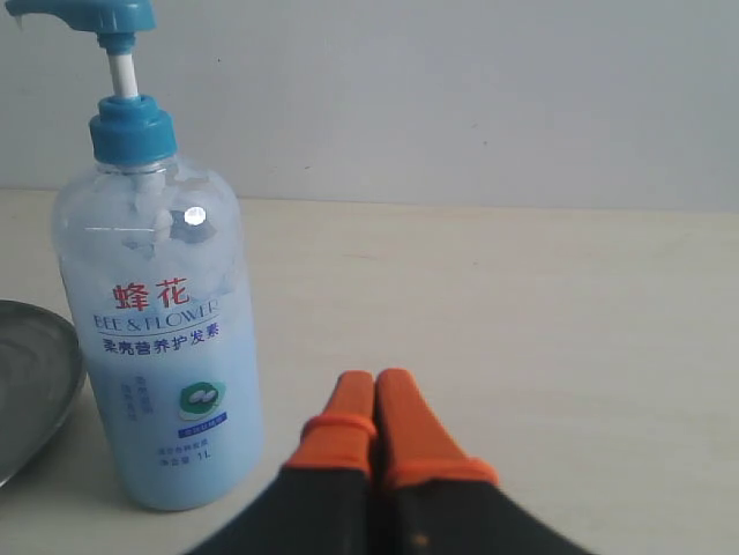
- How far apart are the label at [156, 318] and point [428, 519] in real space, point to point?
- Just about 22.1 centimeters.
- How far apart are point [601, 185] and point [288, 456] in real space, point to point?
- Just about 48.9 centimeters.
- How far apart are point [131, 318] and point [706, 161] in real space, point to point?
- Just about 62.8 centimeters.
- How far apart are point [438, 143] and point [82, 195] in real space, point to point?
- Just about 46.2 centimeters.
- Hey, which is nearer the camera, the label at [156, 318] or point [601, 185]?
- That would be the label at [156, 318].
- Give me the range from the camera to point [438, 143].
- 65.7 centimeters or so.
